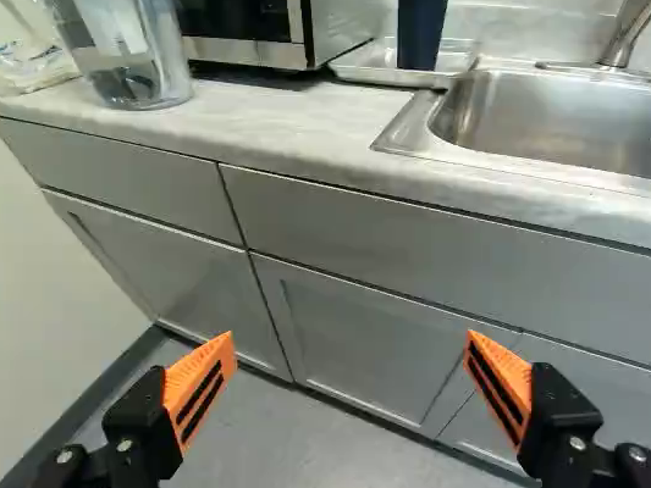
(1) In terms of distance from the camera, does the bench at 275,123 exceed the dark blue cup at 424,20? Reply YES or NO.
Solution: NO
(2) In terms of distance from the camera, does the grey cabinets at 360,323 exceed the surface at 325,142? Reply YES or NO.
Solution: YES
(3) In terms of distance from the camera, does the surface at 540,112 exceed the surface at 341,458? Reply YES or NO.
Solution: NO
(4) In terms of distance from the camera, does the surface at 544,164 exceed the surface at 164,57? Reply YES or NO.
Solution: NO
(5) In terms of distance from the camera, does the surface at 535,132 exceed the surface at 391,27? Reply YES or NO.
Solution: NO
